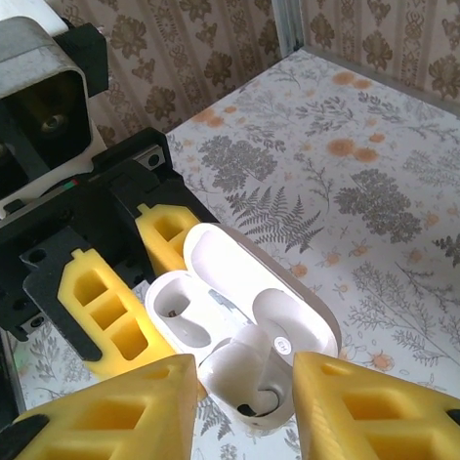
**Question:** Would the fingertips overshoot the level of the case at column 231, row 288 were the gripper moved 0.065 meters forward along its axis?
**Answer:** Yep

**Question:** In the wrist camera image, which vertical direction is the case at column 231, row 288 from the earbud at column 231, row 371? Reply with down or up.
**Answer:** Up

